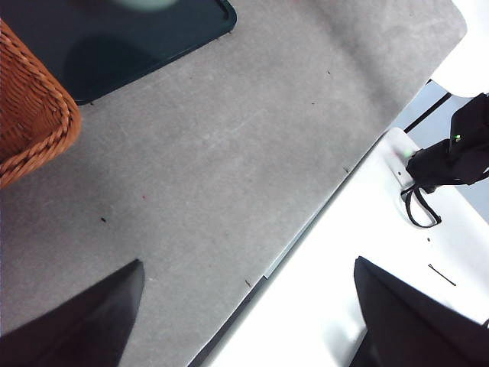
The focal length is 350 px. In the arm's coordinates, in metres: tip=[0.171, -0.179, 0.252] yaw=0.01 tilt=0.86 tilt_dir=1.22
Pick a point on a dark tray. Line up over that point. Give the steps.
Dark tray: at (97, 45)
Spot straight below the gripper: (154, 316)
Gap right in the picture ≈ -0.095 m
Gap up in the picture ≈ 0.270 m
Picture right, in the arm's axes = (cos(yaw), sin(yaw)) = (cos(0.01), sin(0.01)) = (1.000, 0.010)
Picture up, in the arm's axes = (-sin(yaw), cos(yaw)) = (-0.010, 1.000)
Move = gap right × picture right + gap up × picture up = -0.095 × (1.000, 0.010) + 0.270 × (-0.010, 1.000) = (-0.098, 0.269) m
New position = tip + move = (0.171, -0.179) + (-0.098, 0.269) = (0.073, 0.090) m
Distance to move = √((-0.098)² + 0.269²) = 0.286 m
Already lined up (within 0.02 m)? 0.286 ≥ 0.02, so no
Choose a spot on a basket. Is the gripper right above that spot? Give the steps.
Basket: at (40, 115)
Spot straight below the gripper: (154, 316)
Gap right in the picture ≈ -0.120 m
Gap up in the picture ≈ 0.153 m
Picture right, in the arm's axes = (cos(yaw), sin(yaw)) = (cos(0.01), sin(0.01)) = (1.000, 0.010)
Picture up, in the arm's axes = (-sin(yaw), cos(yaw)) = (-0.010, 1.000)
Move = gap right × picture right + gap up × picture up = -0.120 × (1.000, 0.010) + 0.153 × (-0.010, 1.000) = (-0.122, 0.152) m
New position = tip + move = (0.171, -0.179) + (-0.122, 0.152) = (0.049, -0.027) m
Distance to move = √((-0.122)² + 0.152²) = 0.195 m
Lined up (within 0.02 m)? 0.195 ≥ 0.02, so no
